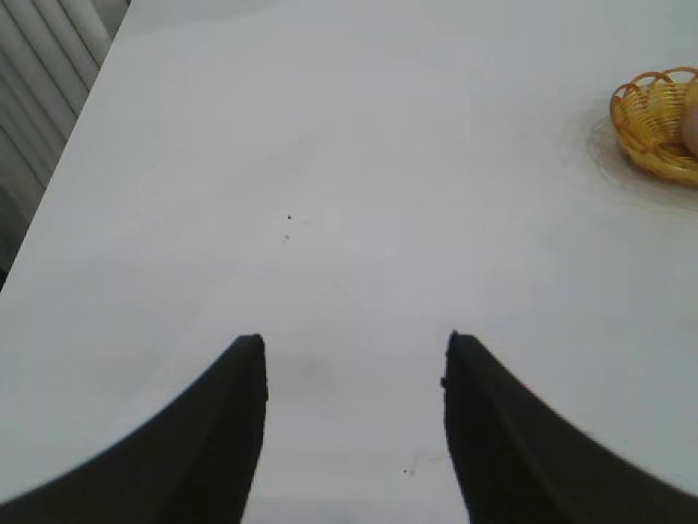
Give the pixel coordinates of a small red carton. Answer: I'd need a view that shows the small red carton, and this one doesn't.
Quick one: depth of point 80,152 (cm)? Reply in plain English. Answer: It's about 49.3 centimeters away.
How far is point 97,324 from me, looking through this camera (cm)? Reply in plain English. Answer: Approximately 38.8 centimeters.
How far is the basket from me, looking through this camera (cm)? Reply in plain English. Answer: About 45.4 centimeters from the camera.
